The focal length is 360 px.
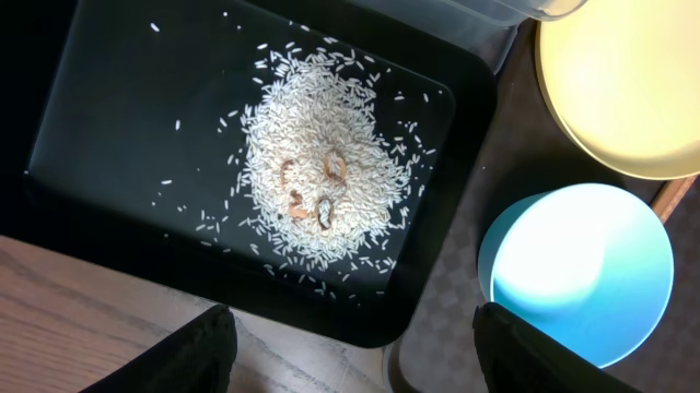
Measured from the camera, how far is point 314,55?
0.232 meters

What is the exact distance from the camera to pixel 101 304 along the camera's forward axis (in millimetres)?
241

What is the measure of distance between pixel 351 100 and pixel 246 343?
0.186 meters

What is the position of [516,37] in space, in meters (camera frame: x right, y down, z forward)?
(0.113, -0.110, 0.242)

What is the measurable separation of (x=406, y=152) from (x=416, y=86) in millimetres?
45

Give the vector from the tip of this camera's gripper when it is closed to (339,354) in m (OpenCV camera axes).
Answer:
(-0.009, 0.082, 0.166)

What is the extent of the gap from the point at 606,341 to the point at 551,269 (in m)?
0.062

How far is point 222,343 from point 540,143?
0.810 ft

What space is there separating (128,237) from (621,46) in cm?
36.3

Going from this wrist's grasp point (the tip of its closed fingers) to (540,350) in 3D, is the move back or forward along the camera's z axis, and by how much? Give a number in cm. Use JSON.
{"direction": "back", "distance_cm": 2.9}

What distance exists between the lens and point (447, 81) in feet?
0.773

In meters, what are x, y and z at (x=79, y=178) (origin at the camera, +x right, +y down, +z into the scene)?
(-0.178, -0.012, 0.229)

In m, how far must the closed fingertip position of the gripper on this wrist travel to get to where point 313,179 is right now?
0.144

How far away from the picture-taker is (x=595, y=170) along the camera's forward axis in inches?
10.21

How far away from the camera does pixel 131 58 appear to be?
0.224 m

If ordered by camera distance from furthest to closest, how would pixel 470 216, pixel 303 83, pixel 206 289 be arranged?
pixel 470 216 → pixel 303 83 → pixel 206 289

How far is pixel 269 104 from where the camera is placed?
23.2 cm

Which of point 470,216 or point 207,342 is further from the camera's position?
point 470,216

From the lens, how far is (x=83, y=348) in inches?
9.60

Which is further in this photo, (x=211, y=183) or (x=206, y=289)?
(x=211, y=183)

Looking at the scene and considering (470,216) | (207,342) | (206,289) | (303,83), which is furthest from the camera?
(470,216)

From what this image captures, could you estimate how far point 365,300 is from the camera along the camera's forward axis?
0.837 ft

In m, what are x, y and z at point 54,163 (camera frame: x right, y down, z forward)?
(-0.193, -0.022, 0.227)

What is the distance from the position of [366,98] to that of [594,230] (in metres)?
0.194

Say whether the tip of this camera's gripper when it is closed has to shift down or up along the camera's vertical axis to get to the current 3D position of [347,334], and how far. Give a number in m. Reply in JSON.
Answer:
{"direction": "down", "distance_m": 0.053}

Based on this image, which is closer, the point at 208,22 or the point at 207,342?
the point at 207,342

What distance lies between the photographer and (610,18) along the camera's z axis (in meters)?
0.243
